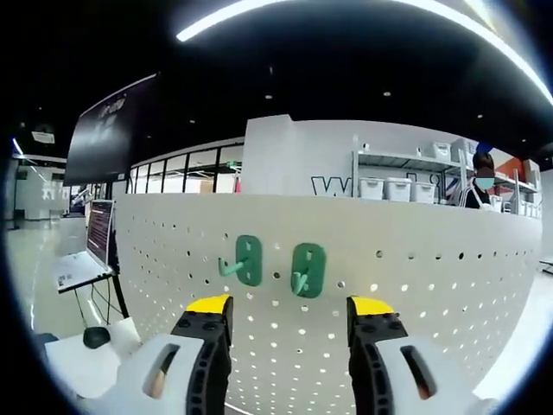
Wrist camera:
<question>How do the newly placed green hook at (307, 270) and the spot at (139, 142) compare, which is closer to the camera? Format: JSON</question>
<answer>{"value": "newly placed green hook at (307, 270)"}</answer>
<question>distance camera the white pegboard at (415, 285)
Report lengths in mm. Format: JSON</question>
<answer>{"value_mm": 108}</answer>
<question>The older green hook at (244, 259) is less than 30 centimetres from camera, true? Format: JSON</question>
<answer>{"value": true}</answer>
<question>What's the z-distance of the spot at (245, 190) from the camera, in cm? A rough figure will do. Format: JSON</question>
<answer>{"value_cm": 278}</answer>
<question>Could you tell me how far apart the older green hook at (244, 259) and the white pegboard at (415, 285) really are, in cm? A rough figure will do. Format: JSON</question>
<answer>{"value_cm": 14}</answer>
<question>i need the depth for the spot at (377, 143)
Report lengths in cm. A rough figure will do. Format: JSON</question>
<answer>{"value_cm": 225}</answer>
